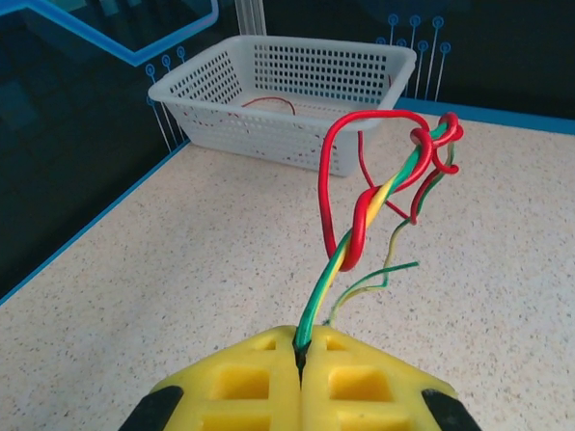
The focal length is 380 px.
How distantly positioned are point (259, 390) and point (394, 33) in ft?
2.258

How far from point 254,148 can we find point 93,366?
0.338m

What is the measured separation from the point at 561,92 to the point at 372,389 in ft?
2.286

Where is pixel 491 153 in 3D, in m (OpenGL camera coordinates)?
(0.297, 0.090, -0.535)

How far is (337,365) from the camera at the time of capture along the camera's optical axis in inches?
2.81

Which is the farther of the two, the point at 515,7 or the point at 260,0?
the point at 260,0

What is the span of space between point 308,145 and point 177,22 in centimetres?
30.5

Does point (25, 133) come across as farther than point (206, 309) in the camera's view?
Yes

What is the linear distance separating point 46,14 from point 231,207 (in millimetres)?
300

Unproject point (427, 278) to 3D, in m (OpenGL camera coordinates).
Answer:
(0.147, -0.066, -0.391)

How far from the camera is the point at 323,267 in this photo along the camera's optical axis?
41.5 centimetres

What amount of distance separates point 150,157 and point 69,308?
0.911 feet

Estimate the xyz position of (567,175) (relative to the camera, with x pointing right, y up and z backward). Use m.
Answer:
(0.373, 0.054, -0.486)

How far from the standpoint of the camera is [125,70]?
1.715 feet

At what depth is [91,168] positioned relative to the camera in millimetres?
512

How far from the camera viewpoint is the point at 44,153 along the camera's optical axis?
1.481 ft

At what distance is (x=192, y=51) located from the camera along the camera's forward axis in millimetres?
630

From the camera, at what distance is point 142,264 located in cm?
44.4

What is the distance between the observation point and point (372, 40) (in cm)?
66.0

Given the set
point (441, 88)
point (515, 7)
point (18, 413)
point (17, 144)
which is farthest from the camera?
point (441, 88)

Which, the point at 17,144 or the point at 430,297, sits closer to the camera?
the point at 430,297

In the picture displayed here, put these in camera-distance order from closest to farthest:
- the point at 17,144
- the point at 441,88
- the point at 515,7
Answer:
1. the point at 17,144
2. the point at 515,7
3. the point at 441,88

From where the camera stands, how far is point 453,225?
0.442m
